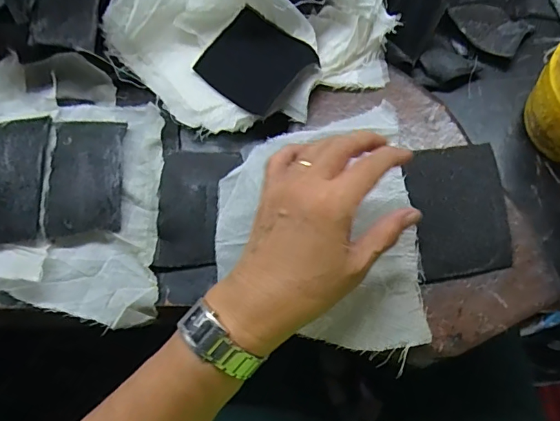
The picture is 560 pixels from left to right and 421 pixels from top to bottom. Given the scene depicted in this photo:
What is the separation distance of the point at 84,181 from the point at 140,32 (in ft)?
0.471

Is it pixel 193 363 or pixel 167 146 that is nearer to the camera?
pixel 193 363

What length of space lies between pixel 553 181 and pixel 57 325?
71.7 centimetres

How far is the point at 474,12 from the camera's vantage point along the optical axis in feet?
1.370

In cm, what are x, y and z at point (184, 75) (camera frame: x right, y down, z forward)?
(-8.5, -12.3, 44.4)

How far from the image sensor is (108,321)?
0.386 m

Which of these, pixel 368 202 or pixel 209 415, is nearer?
pixel 209 415

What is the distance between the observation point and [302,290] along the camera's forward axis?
0.263m

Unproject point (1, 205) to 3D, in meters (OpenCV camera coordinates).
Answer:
(-0.226, -0.003, 0.411)

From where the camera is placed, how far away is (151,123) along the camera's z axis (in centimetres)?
43.7

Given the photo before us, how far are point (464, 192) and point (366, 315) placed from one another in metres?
0.128

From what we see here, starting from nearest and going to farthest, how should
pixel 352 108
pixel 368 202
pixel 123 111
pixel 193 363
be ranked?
pixel 193 363
pixel 368 202
pixel 352 108
pixel 123 111

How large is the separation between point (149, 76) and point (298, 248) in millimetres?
269

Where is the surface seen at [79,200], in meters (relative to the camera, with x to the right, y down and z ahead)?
(-0.162, -0.007, 0.403)

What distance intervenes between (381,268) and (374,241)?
0.070 metres

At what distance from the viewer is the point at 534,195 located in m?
0.369

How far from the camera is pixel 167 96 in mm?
438

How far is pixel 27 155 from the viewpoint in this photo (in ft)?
1.385

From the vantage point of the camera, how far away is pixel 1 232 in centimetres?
41.6

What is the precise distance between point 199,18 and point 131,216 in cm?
19.1

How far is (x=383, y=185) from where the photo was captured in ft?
1.206

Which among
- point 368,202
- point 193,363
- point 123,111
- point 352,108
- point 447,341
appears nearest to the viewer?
point 193,363
